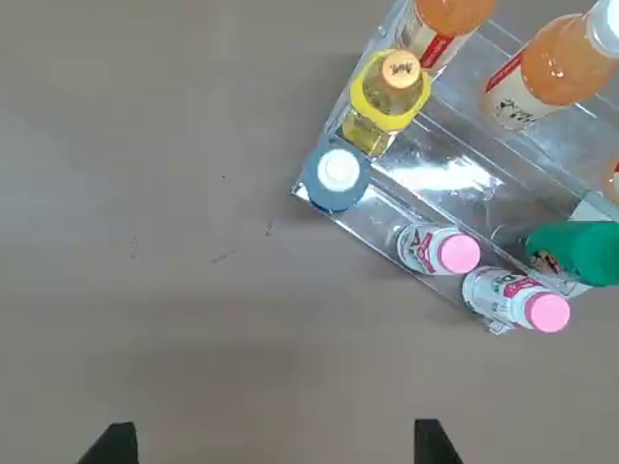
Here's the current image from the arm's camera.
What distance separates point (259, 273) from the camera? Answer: 68 centimetres
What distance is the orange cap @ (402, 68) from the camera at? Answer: 36 centimetres
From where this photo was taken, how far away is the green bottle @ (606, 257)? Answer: 43 centimetres
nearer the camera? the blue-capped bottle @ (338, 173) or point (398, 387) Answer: the blue-capped bottle @ (338, 173)
